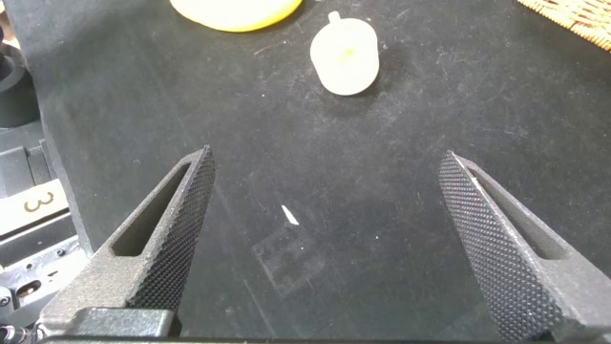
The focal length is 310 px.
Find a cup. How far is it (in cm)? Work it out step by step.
Location: (346, 60)
Opposite edges: (310, 44), (379, 67)
Apparent size = √((379 − 310)² + (67 − 44)²) = 73 px
True size ≈ 6.3 cm
Distance from the camera = focal length × true size ÷ apparent size = 310 × 6.3 ÷ 73 = 26.8 cm
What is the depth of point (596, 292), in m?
0.073
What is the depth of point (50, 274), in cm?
37.6
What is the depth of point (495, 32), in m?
0.260
